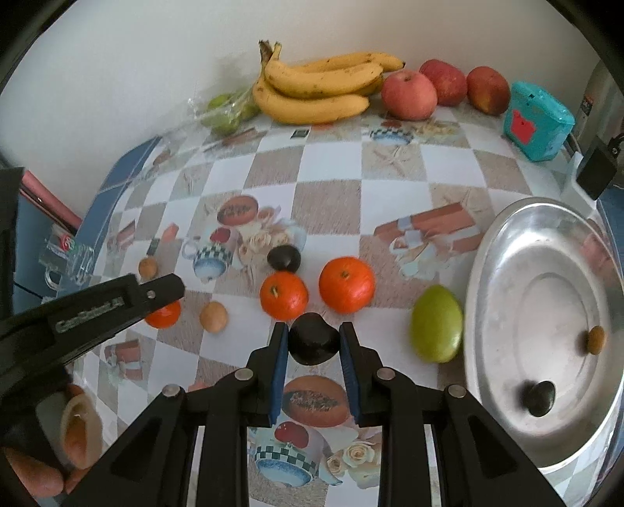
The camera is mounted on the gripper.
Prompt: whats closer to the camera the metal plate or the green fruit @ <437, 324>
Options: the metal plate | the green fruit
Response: the green fruit

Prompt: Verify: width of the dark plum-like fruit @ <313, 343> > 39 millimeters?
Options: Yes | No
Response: No

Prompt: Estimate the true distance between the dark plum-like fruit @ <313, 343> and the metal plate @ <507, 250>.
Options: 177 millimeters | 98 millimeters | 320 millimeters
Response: 177 millimeters

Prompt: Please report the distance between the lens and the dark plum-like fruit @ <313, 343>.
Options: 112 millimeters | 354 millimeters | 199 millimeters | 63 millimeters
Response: 112 millimeters

